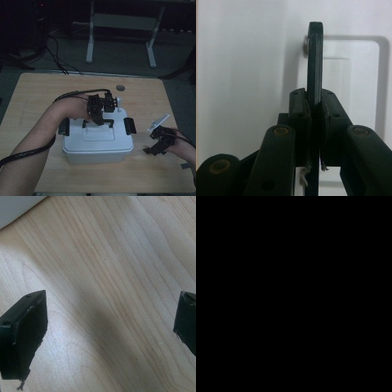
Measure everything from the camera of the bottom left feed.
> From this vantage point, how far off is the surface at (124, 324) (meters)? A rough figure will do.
0.14 m
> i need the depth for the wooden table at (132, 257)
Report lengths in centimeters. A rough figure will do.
15 cm
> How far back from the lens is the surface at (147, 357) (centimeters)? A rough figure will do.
14 cm
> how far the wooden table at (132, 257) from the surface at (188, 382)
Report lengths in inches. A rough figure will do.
4 in
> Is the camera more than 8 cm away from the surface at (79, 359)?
Yep
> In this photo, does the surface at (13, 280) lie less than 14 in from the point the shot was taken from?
Yep
